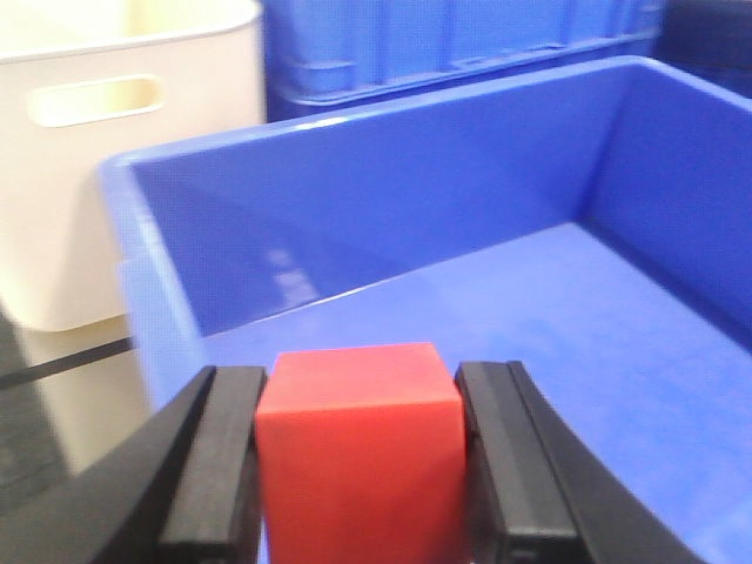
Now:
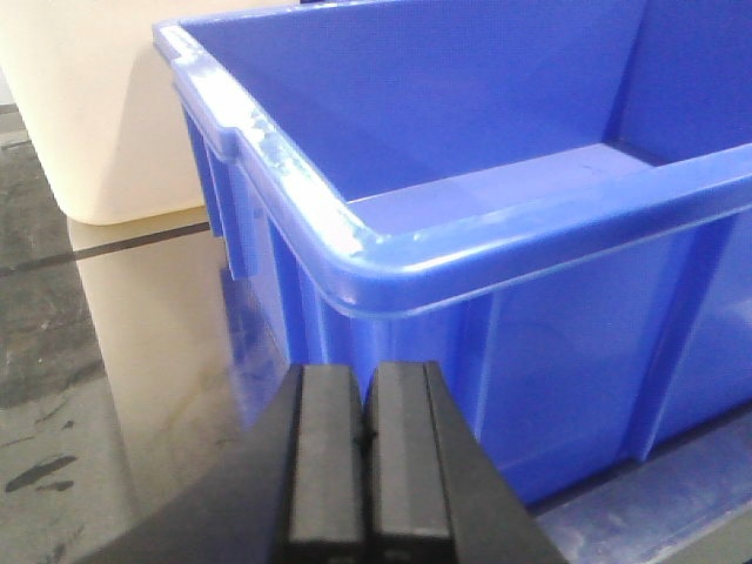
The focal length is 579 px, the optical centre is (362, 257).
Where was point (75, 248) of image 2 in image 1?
[27, 363]
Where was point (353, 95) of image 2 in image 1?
[320, 207]
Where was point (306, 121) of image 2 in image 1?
[270, 237]
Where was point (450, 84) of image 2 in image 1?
[422, 184]
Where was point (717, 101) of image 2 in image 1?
[692, 200]
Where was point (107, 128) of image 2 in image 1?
[56, 246]
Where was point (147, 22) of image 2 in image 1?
[95, 146]
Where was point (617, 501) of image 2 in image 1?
out of view
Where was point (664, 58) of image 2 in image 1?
[641, 144]
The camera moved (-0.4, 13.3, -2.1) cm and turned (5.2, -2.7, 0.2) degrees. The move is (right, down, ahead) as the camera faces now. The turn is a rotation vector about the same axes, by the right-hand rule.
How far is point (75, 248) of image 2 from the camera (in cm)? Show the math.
Match in image 1: (27, 363)
Lens distortion: small
Corrected for the turn = (27, 363) rotated by (-5.2, 2.7, -0.2) degrees = (56, 416)
Disparity in y = 416 − 248 = 168 px
Pixels from centre = 416 − 257 = 159 px
Depth = (focal length × move down − pixels from centre × move ahead) ÷ disparity = (579 × 13.3 − 159 × (-2.1)) ÷ 168 = (7700.7 − (-333.9)) ÷ 168 = 8034.6 ÷ 168 = 47.8 cm
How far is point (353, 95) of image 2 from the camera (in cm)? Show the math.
Match in image 1: (320, 207)
Lens distortion: small
Corrected for the turn = (320, 207) rotated by (-5.2, 2.7, -0.2) degrees = (347, 260)
Disparity in y = 260 − 95 = 165 px
Pixels from centre = 260 − 257 = 3 px
Depth = (focal length × move down − pixels from centre × move ahead) ÷ disparity = (579 × 13.3 − 3 × (-2.1)) ÷ 165 = (7700.7 − (-6.3)) ÷ 165 = 7707 ÷ 165 = 46.7 cm
